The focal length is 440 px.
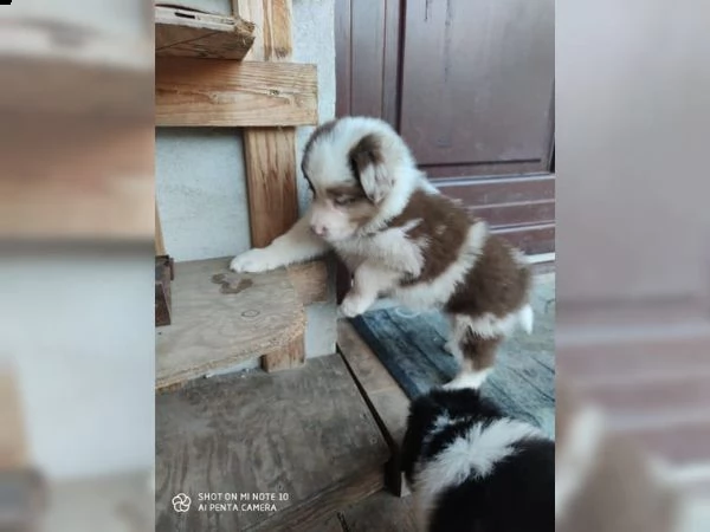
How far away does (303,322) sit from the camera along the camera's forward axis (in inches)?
18.2

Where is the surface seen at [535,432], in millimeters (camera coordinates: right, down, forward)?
(163, 150, 394)

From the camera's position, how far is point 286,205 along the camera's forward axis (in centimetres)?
65

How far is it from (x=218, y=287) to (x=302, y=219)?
0.62ft

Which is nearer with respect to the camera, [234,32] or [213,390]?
[234,32]

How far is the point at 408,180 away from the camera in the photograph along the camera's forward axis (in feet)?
2.19

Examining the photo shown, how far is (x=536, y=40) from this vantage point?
403 millimetres

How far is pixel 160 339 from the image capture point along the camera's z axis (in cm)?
37

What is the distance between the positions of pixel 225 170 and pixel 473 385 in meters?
0.48

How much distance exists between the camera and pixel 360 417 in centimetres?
58

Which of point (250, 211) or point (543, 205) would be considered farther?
point (543, 205)

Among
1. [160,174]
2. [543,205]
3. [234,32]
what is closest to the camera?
[234,32]

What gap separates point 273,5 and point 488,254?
46cm

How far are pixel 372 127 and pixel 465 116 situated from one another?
0.84 ft

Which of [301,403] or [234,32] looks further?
[301,403]

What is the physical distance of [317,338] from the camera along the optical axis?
2.44 feet

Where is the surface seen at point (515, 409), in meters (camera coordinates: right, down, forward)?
(0.20, 0.18, 0.56)

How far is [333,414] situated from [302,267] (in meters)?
0.22

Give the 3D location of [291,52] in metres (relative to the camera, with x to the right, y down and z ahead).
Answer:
(-0.08, -0.28, 0.57)

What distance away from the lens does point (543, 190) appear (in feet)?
2.21

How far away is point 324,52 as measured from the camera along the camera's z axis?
24.8 inches

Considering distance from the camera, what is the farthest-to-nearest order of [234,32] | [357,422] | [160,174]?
[357,422] → [160,174] → [234,32]

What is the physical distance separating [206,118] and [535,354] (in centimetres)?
56
